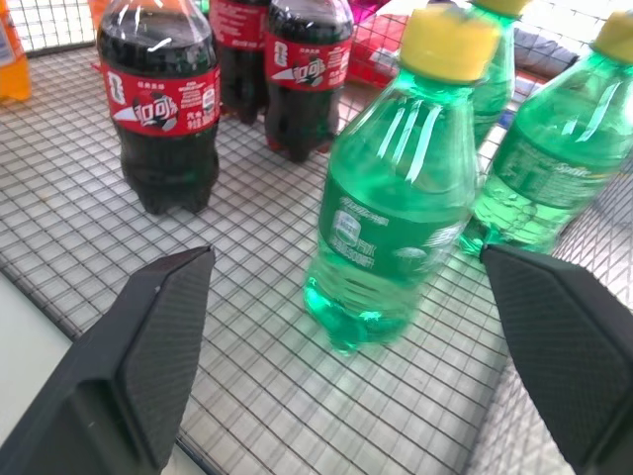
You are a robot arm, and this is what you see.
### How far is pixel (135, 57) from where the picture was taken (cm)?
Pixel (135, 57) appears at a camera distance of 19.3 cm.

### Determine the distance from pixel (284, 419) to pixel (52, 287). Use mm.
Pixel (52, 287) lies at a distance from pixel (284, 419) of about 145 mm.

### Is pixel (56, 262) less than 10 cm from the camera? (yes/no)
no

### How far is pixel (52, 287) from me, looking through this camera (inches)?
The distance between the lens and pixel (52, 287) is 8.4 in.

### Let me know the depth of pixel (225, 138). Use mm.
Pixel (225, 138) lies at roughly 345 mm from the camera.

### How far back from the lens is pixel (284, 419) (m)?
Measured from the camera, pixel (284, 419) is 0.185 m away.

